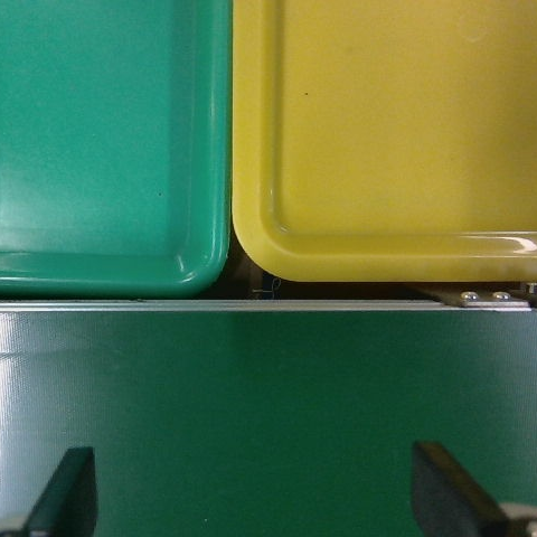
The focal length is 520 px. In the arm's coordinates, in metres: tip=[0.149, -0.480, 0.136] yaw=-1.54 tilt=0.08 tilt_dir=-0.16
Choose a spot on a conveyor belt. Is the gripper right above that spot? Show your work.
Conveyor belt: pixel (210, 379)
Spot straight below the gripper: (236, 393)
Error right in the image ≈ -0.011 m
Error up in the image ≈ 0.006 m
Image right, in the arm's axes = (cos(yaw), sin(yaw)) = (cos(-1.54), sin(-1.54)) = (0.031, -1.000)
Image up, in the arm's axes = (-sin(yaw), cos(yaw)) = (1.000, 0.031)
Move = error right × image right + error up × image up = -0.011 × (0.031, -1.000) + 0.006 × (1.000, 0.031) = (0.006, 0.011) m
Goal = tip + move = (0.149, -0.480) + (0.006, 0.011) = (0.155, -0.469) m
Distance to move = √(0.006² + 0.011²) = 0.013 m
Lined up (within 0.02 m)? 0.013 < 0.02, so yes
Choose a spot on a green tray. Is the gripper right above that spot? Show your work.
Green tray: pixel (31, 111)
Spot straight below the gripper: (236, 393)
Error right in the image ≈ -0.104 m
Error up in the image ≈ 0.141 m
Image right, in the arm's axes = (cos(yaw), sin(yaw)) = (cos(-1.54), sin(-1.54)) = (0.031, -1.000)
Image up, in the arm's axes = (-sin(yaw), cos(yaw)) = (1.000, 0.031)
Move = error right × image right + error up × image up = -0.104 × (0.031, -1.000) + 0.141 × (1.000, 0.031) = (0.138, 0.108) m
Goal = tip + move = (0.149, -0.480) + (0.138, 0.108) = (0.287, -0.372) m
Distance to move = √(0.138² + 0.108²) = 0.175 m
Lined up (within 0.02 m)? 0.175 ≥ 0.02, so no
